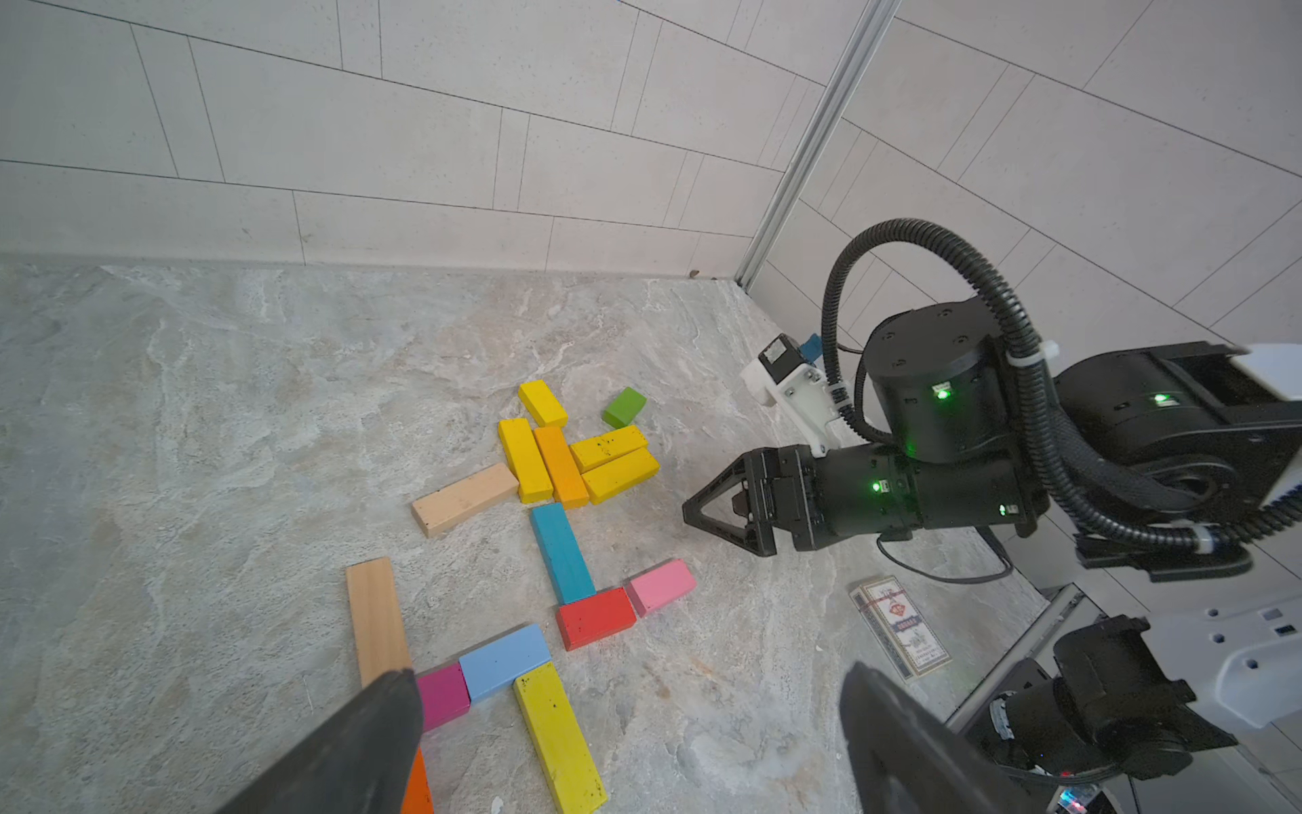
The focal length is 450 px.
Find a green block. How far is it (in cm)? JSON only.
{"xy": [626, 405], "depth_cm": 54.7}
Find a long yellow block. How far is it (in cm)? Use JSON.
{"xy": [513, 431], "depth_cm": 45.9}
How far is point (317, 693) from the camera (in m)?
0.281
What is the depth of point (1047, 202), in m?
0.594
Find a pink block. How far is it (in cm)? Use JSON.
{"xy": [666, 583], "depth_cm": 40.9}
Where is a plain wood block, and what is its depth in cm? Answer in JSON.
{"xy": [458, 501], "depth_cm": 38.7}
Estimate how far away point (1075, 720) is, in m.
0.372
